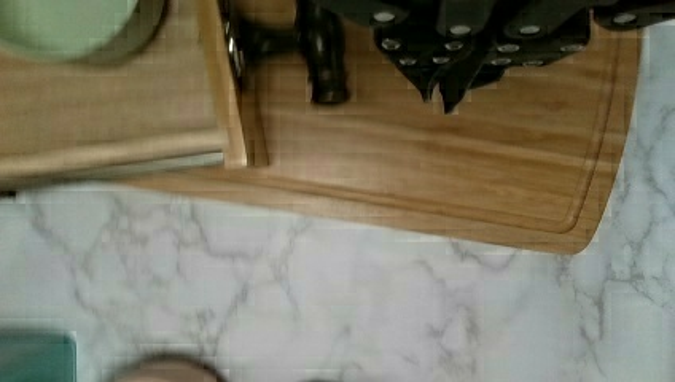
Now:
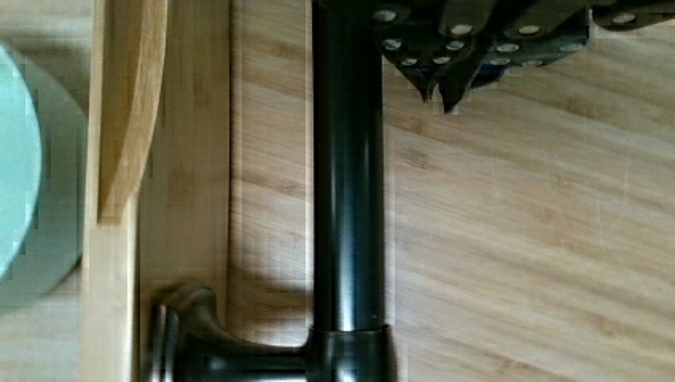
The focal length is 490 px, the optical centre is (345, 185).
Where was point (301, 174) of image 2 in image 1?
out of view
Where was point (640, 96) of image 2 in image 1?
out of view
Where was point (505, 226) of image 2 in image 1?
out of view
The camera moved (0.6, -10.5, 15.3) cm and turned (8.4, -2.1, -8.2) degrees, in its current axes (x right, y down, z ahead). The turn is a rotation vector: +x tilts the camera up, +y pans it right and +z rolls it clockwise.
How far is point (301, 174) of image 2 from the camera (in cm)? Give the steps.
Same point in image 1: out of view, so can't triangulate
Depth by eye ≈ 21.8 cm
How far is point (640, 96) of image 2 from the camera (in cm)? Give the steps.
Same point in image 1: out of view, so can't triangulate
Depth by eye ≈ 22.3 cm
